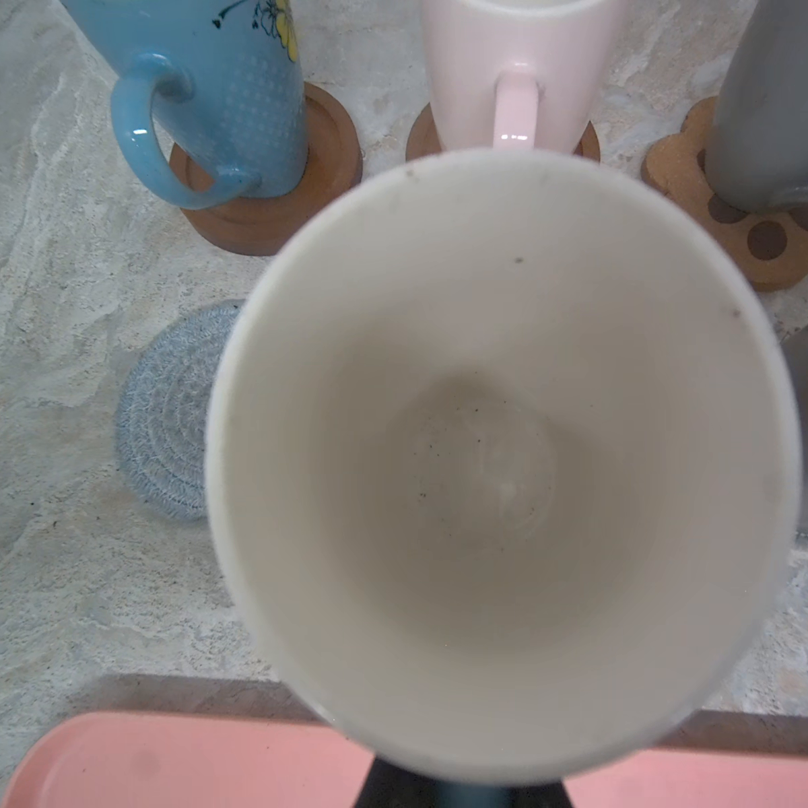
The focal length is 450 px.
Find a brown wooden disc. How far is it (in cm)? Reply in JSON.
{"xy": [245, 225], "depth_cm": 25.1}
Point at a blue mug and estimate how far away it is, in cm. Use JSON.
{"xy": [200, 57], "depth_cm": 17.2}
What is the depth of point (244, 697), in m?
0.20
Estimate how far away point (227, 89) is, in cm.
18.7
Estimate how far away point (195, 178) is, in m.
0.26
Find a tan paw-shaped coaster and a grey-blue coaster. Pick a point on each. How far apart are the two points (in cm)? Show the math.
Tan paw-shaped coaster: pixel (775, 245), depth ≈ 24.2 cm
Grey-blue coaster: pixel (169, 382), depth ≈ 23.2 cm
Offset in the image plane ≈ 32.4 cm
Depth offset = 24.2 − 23.2 = 1.0 cm
Total distance = √(offset in the image plane² + depth offset²) = √(32.4² + 1.0²) = 32.4 cm
